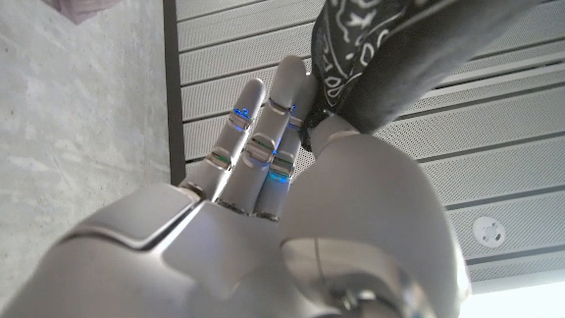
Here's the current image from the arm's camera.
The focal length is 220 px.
Of the two, the spot at (500, 117) and the spot at (75, 35), the farther is the spot at (500, 117).
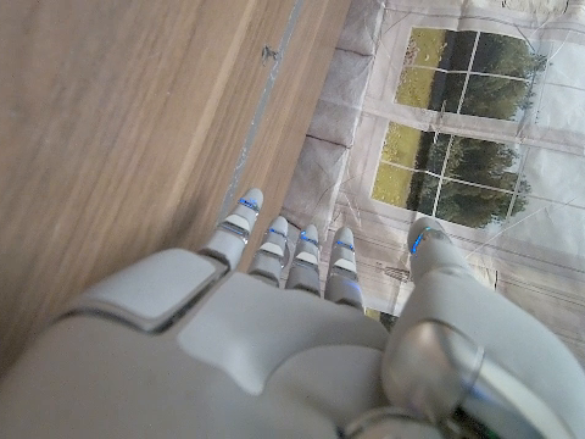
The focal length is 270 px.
Of the two, the spot at (315, 144) and the spot at (105, 184), the farther is the spot at (315, 144).
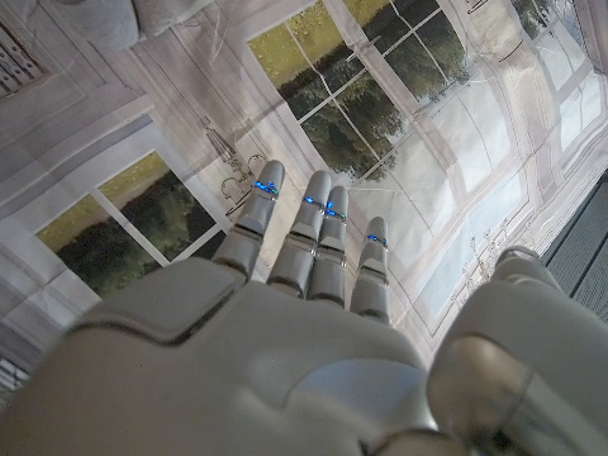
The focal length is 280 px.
Of the two, the spot at (122, 71) and the spot at (450, 261), the farther is the spot at (450, 261).
